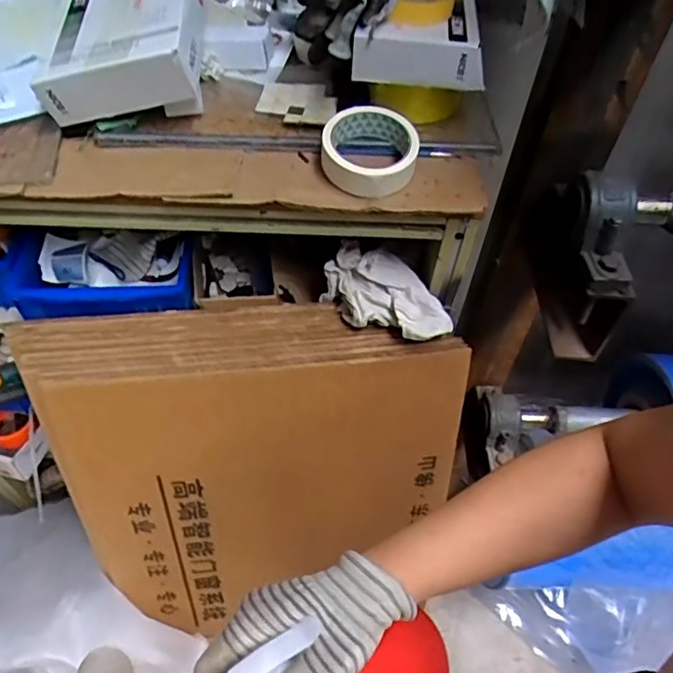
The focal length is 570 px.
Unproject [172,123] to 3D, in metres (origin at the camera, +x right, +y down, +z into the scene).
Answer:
(-0.177, -0.229, 0.617)

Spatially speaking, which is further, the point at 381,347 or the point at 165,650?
the point at 165,650

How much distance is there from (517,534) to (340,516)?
47.7 centimetres

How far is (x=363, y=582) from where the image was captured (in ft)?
1.12

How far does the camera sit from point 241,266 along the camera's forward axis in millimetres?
768

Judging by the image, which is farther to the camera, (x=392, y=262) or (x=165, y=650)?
(x=165, y=650)

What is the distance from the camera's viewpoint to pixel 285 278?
0.73m

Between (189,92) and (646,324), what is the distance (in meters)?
1.11

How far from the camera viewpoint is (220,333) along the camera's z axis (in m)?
0.66

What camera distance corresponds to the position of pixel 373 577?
34.4 cm

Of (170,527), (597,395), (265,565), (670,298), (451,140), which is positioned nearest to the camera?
(451,140)

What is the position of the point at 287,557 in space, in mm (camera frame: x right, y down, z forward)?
(-74, 333, 862)

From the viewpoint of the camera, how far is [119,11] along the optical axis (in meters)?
0.59

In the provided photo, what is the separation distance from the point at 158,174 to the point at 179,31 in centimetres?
13.5

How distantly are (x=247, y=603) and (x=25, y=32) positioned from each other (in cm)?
67.6

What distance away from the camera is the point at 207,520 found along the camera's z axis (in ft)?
2.53

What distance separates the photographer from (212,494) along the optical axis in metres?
0.74

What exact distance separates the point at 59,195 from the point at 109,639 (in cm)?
60.4

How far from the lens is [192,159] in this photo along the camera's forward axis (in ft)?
1.93

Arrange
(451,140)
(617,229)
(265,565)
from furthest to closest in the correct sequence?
(265,565) → (451,140) → (617,229)

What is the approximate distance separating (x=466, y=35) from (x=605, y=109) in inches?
6.11

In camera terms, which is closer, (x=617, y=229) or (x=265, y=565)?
(x=617, y=229)

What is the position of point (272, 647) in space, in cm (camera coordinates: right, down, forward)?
(-3.5, 16.9, 31.2)
